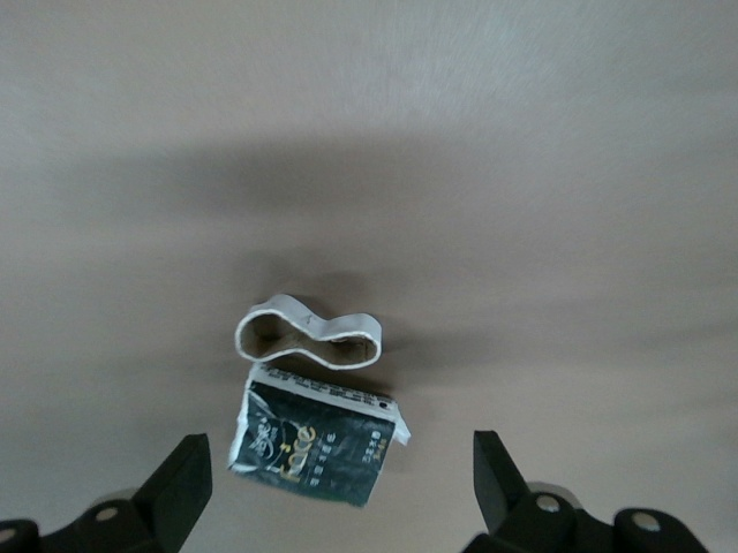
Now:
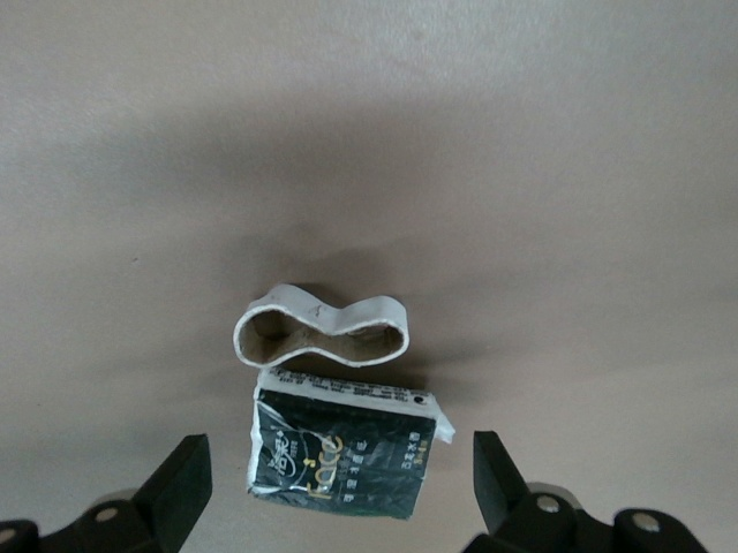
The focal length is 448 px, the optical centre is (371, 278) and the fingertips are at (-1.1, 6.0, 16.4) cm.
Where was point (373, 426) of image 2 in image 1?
[342, 422]
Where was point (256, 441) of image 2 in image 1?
[242, 425]
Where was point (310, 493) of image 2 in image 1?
[282, 475]
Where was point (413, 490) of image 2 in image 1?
[369, 481]
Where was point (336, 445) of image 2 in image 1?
[310, 435]
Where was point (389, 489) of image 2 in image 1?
[349, 478]
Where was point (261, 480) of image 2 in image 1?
[241, 459]
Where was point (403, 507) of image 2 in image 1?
[359, 495]
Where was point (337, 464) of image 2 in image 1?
[308, 452]
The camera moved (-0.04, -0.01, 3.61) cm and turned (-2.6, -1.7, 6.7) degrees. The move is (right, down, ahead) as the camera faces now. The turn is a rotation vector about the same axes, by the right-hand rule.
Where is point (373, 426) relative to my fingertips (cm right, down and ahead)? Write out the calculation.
In image 1: (342, 422)
Lens distortion: small
With the camera's turn undone = (342, 422) rotated by (2.6, 1.7, -6.7) degrees = (371, 401)
Shift in y = 401 − 426 = -25 px
Pixels from centre = 401 − 278 = 123 px
Depth = (focal length × move down − pixels from centre × move ahead) ÷ shift = (448 × (-0.01) − 123 × 3.61) ÷ (-25) = (-4.48 − 444.03) ÷ (-25) = -448.51 ÷ (-25) = 17.9 cm
Right of the camera = (x − centre x) × depth ÷ focal length = (373 − 371) × 17.9 ÷ 448 = 0.1 cm
Down from the camera = (y − centre y) × depth ÷ focal length = (426 − 278) × 17.9 ÷ 448 = 5.9 cm
Offset = (right, down, depth) − fingertips = (0.1, 5.9, 17.9) − (-1.1, 6.0, 16.4) = (1.2, -0.1, 1.5) cm
Is that point where the fingertips would close? no
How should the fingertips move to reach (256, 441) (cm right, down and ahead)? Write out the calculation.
In image 1: (242, 425)
Lens distortion: small
With the camera's turn undone = (242, 425) rotated by (2.6, 1.7, -6.7) degrees = (274, 415)
Shift in y = 415 − 441 = -26 px
Pixels from centre = 415 − 278 = 137 px
Depth = (focal length × move down − pixels from centre × move ahead) ÷ shift = (448 × (-0.01) − 137 × 3.61) ÷ (-26) = (-4.48 − 494.57) ÷ (-26) = -499.05 ÷ (-26) = 19.2 cm
Right of the camera = (x − centre x) × depth ÷ focal length = (256 − 371) × 19.2 ÷ 448 = -4.9 cm
Down from the camera = (y − centre y) × depth ÷ focal length = (441 − 278) × 19.2 ÷ 448 = 7.0 cm
Offset = (right, down, depth) − fingertips = (-4.9, 7.0, 19.2) − (-1.1, 6.0, 16.4) = (-3.8, 1.0, 2.8) cm
Is that point where the fingertips would close? no
